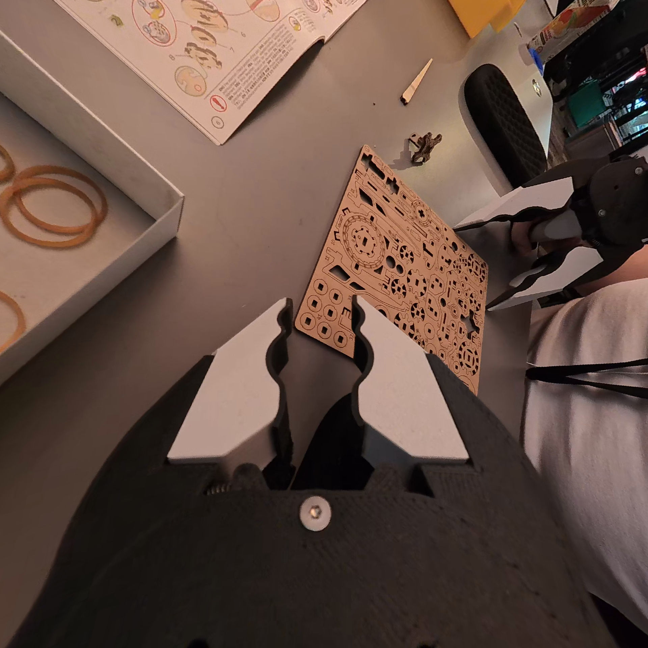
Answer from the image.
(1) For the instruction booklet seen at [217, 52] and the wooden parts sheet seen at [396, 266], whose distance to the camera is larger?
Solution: The wooden parts sheet.
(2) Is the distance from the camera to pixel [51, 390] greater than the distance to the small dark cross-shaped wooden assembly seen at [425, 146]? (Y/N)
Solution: N.
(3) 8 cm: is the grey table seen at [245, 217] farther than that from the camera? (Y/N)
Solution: Y.
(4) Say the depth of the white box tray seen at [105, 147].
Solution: Around 10.1 cm.
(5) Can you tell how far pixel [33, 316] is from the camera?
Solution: Around 9.9 cm.
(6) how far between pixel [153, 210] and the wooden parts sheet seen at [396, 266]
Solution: Around 16.0 cm.
